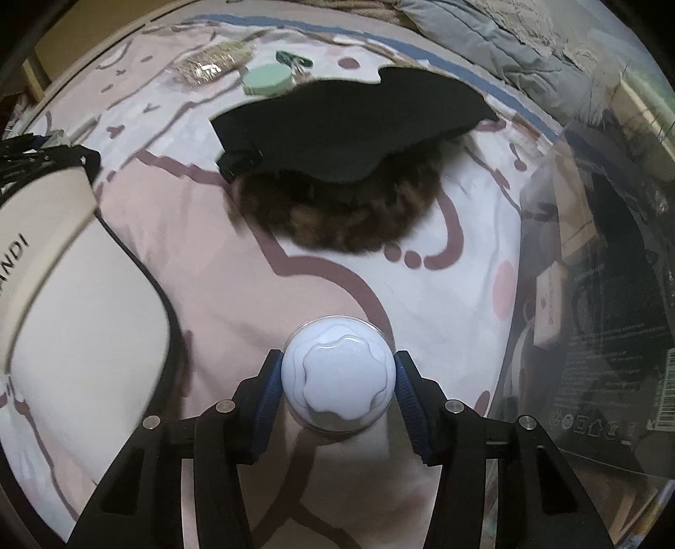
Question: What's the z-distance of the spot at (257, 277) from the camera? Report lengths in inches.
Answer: 5.5 in

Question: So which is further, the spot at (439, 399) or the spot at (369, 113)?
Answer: the spot at (369, 113)

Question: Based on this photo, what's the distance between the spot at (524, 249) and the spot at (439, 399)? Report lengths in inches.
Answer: 6.7 in

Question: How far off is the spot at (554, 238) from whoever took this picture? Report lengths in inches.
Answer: 5.2 in

